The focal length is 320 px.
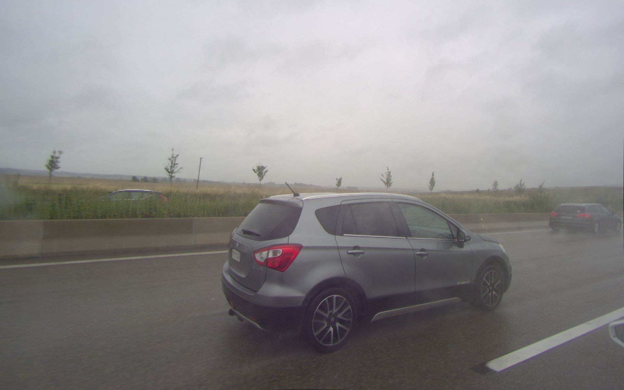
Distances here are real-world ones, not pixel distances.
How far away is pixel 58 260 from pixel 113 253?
7.28 m

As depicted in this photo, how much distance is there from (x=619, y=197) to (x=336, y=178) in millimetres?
28164

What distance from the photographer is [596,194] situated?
2639 centimetres

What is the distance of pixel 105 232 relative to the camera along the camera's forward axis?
8.43 metres

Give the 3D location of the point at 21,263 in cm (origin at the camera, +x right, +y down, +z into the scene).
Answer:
(-610, 133, 666)

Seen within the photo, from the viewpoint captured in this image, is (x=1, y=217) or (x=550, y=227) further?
(x=550, y=227)

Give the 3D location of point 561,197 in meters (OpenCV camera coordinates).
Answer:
(17.17, -0.03, 22.24)

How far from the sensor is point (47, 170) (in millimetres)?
27395

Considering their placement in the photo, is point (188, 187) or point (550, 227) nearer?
point (550, 227)

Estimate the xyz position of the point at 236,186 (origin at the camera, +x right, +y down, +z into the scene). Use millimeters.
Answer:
(-8073, -1050, 33314)

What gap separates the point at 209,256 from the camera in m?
2.56

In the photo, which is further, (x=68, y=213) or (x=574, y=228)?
(x=574, y=228)

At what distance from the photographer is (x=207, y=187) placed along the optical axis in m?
31.3

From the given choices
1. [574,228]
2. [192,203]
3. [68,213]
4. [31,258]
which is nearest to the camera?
[31,258]

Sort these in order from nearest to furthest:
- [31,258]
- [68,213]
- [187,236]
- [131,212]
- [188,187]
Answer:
[187,236] < [31,258] < [68,213] < [131,212] < [188,187]

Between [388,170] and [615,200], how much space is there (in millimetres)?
24749

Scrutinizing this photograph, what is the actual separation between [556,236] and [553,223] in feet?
2.02

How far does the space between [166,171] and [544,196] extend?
3178 cm

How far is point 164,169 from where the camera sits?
3152cm

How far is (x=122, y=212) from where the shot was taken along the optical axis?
909 centimetres

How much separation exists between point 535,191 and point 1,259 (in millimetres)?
25323

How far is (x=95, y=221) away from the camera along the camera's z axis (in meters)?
8.38

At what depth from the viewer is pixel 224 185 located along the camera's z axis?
33417 mm
